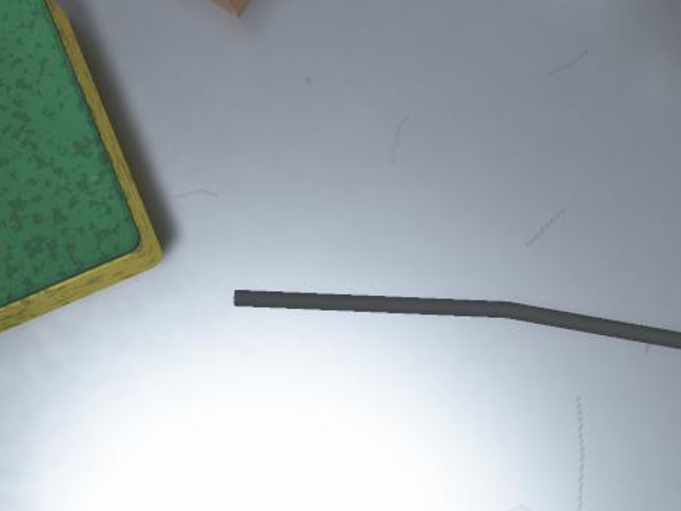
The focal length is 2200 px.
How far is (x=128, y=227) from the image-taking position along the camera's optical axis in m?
0.488

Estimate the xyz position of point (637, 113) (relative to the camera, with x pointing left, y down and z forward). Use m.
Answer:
(-0.070, -0.033, 0.516)

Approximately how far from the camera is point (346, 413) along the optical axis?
1.684 ft

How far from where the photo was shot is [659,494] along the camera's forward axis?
0.505m

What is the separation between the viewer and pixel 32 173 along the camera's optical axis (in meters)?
0.491

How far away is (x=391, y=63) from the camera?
52.3 cm

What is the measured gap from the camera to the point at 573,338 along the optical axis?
0.511 meters

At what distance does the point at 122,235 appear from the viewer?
1.599ft

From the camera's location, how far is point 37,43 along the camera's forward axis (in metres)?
0.495

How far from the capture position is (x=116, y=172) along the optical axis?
0.497m
